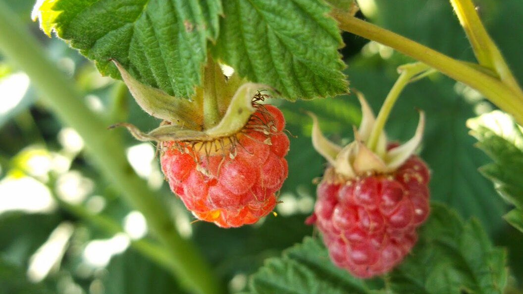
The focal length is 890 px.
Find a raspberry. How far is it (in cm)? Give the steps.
Position in the image: (371, 192)
Edges: (360, 276), (403, 66)
Span in pixels = sqrt((403 - 360)^2 + (276 - 66)^2) = 214 px
True span: about 3.7 cm
Distance from the camera = focal length * true span / span in pixels = 890 * 3.7 / 214 = 15.4 cm
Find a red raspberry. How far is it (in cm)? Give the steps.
Position in the image: (231, 170)
Edges: (178, 195), (287, 144)
Span in pixels = sqrt((287 - 178)^2 + (195 - 144)^2) = 120 px
True span: about 1.8 cm
Distance from the camera = focal length * true span / span in pixels = 890 * 1.8 / 120 = 13.3 cm
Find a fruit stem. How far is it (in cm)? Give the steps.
Position in the image: (391, 101)
Edges: (368, 148), (413, 62)
Span in pixels = sqrt((413 - 368)^2 + (148 - 62)^2) = 97 px
True span: about 1.6 cm
Distance from the camera = focal length * true span / span in pixels = 890 * 1.6 / 97 = 14.7 cm
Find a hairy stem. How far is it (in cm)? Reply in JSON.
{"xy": [210, 94], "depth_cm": 12.6}
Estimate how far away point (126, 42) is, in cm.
12.3
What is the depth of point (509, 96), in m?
0.126
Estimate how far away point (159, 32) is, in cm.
12.3
